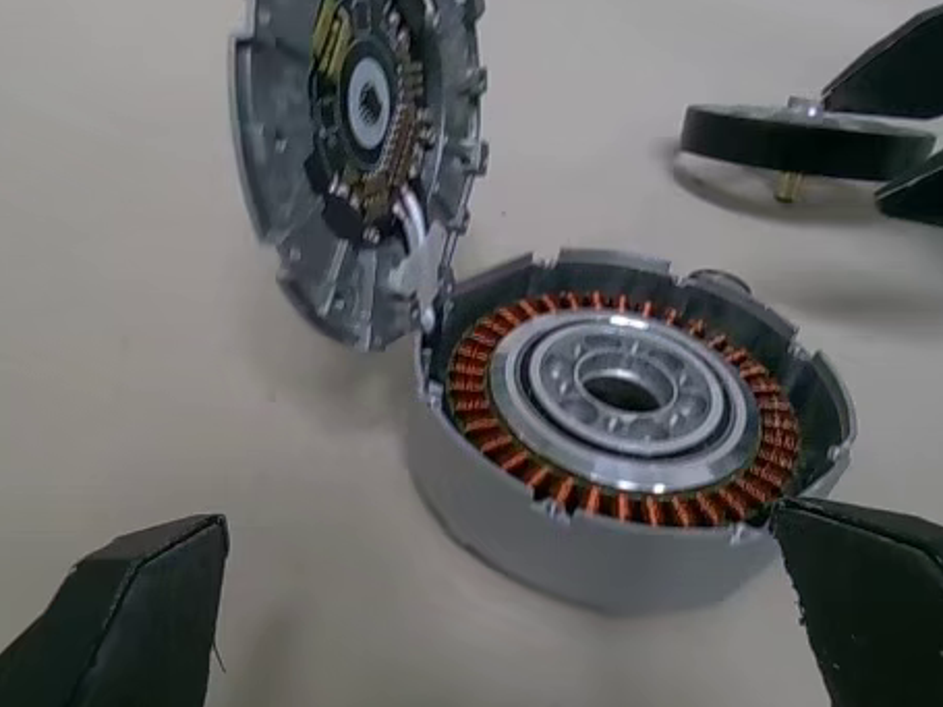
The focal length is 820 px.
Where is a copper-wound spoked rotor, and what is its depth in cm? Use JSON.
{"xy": [618, 405], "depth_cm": 16.0}
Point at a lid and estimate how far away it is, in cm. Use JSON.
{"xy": [359, 77], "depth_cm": 12.9}
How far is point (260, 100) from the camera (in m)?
0.101
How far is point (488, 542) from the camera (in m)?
0.139
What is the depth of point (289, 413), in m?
0.165
